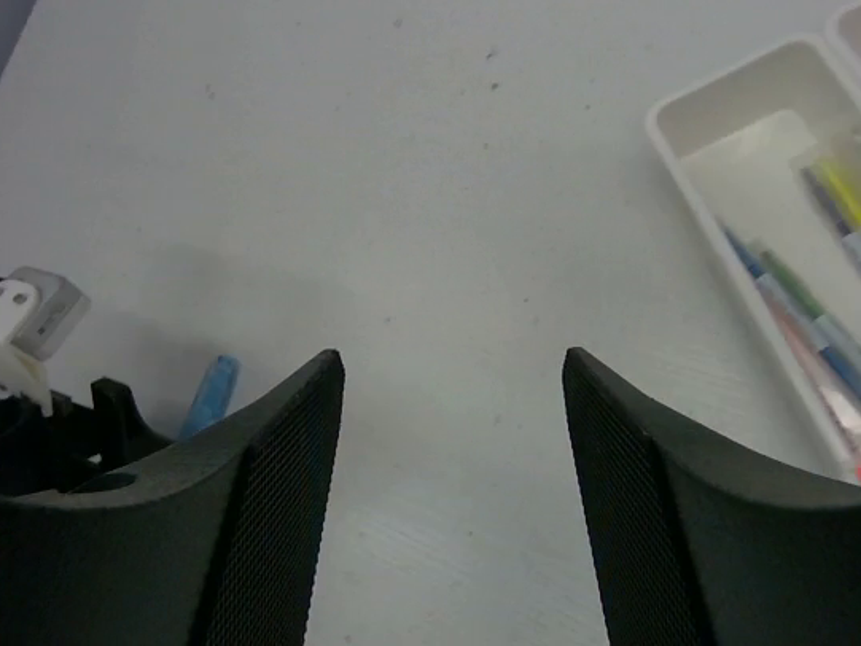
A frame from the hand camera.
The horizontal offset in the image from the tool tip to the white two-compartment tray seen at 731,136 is one hundred sixty-four millimetres right.
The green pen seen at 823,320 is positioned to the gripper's right.
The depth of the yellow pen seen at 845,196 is three hundred thirty-nine millimetres.
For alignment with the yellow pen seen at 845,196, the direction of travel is right.
